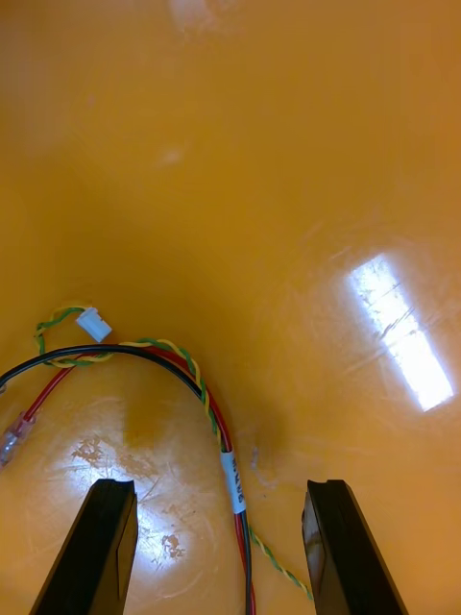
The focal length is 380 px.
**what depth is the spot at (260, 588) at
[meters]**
0.135 m.

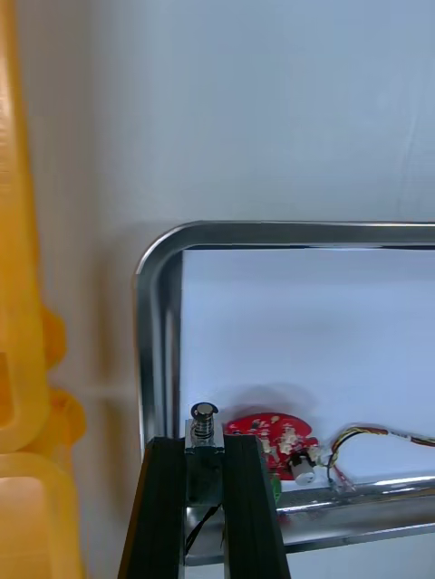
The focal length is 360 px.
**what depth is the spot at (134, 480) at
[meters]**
0.270 m.

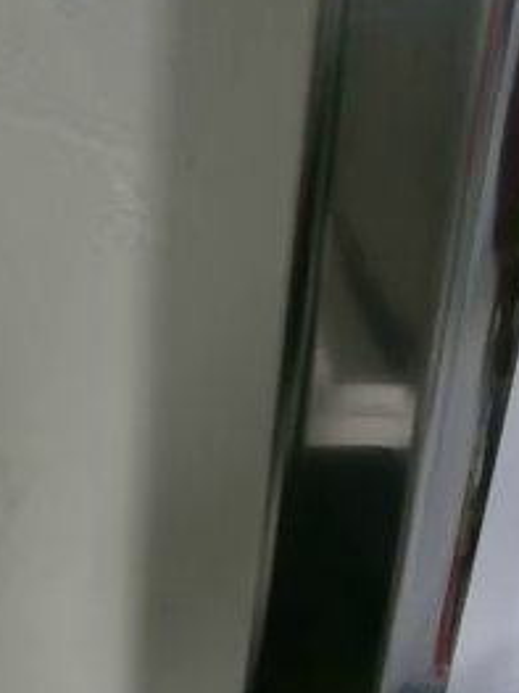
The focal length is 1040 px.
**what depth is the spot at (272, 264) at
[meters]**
0.105 m.

